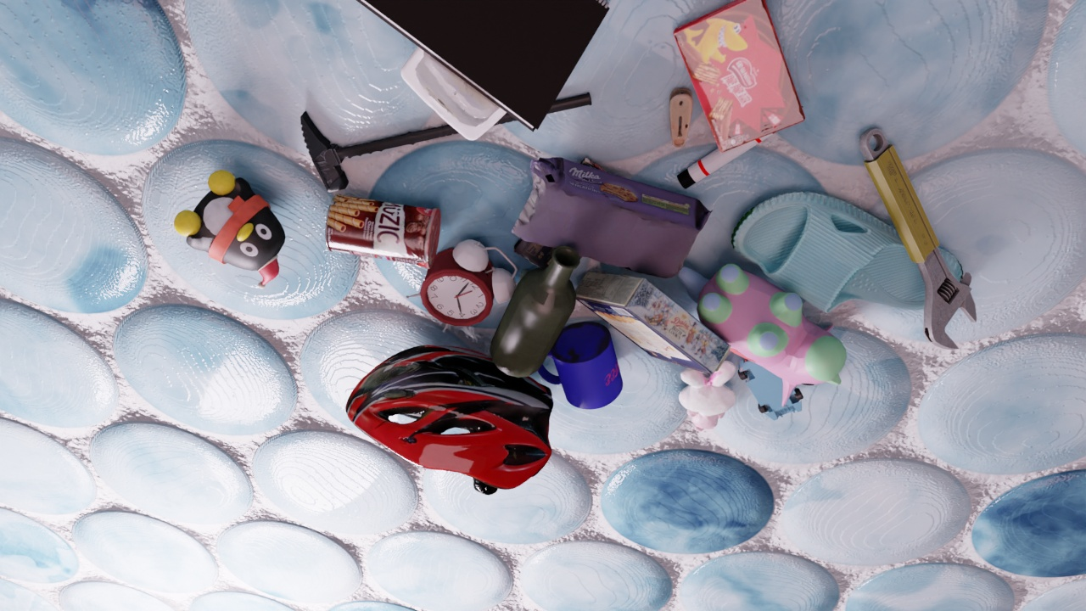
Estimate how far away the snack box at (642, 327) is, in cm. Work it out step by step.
Endpoints: (587, 271), (716, 369)
True span ≈ 19.2 cm
Apparent span = √((716 − 587)² + (369 − 271)²) = 162 px
Focal length ≈ 780 px
Depth = focal length × true span / apparent span = 780 × 19.2 / 162 = 92.4 cm
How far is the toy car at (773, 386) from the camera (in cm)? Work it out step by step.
Endpoints: (738, 373), (801, 410)
True span ≈ 9.7 cm
Apparent span = √((801 − 738)² + (410 − 373)²) = 73 px
Depth = focal length × true span / apparent span = 780 × 9.7 / 73 = 103.6 cm
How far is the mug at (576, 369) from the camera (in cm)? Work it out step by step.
Endpoints: (583, 322), (583, 409)
True span ≈ 11.4 cm
Apparent span = 409 − 322 = 87 px
Depth = focal length × true span / apparent span = 780 × 11.4 / 87 = 102.2 cm
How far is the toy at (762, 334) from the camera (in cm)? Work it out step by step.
Endpoints: (723, 266), (838, 384)
True span ≈ 19.6 cm
Apparent span = √((838 − 723)² + (384 − 266)²) = 165 px
Depth = focal length × true span / apparent span = 780 × 19.6 / 165 = 92.7 cm
